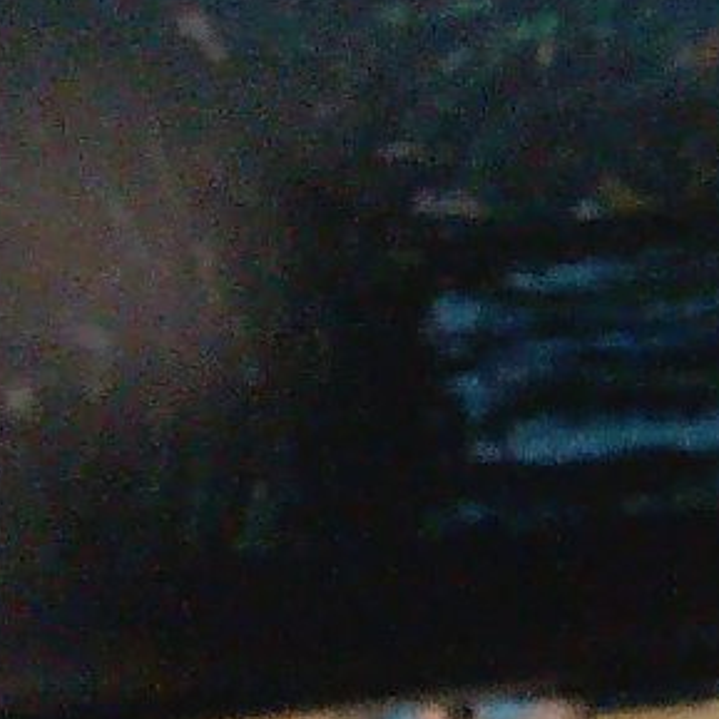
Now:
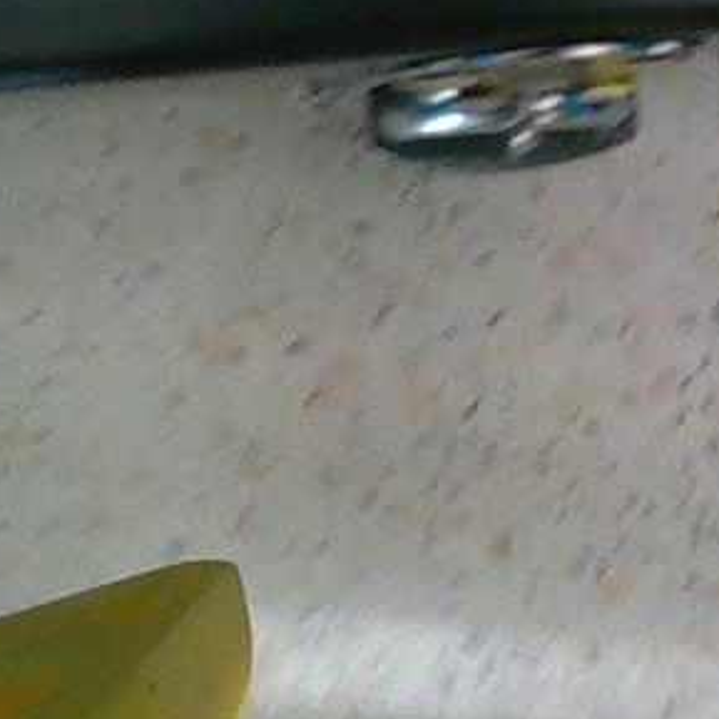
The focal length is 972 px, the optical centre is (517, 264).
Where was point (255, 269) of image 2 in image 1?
out of view
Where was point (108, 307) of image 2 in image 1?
out of view
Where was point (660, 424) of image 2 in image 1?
out of view
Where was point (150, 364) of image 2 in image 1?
out of view
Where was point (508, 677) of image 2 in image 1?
out of view
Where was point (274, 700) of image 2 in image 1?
out of view
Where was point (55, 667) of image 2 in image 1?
on the gripper
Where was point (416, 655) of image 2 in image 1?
out of view
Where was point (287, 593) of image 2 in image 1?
out of view
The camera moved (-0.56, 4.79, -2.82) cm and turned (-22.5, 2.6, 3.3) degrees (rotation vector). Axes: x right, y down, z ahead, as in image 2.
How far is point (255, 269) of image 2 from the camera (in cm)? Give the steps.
Match in image 1: out of view, so can't triangulate
Depth by eye ≈ 14.6 cm
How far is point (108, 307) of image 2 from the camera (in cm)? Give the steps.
Match in image 1: out of view, so can't triangulate
Depth by eye ≈ 14.4 cm
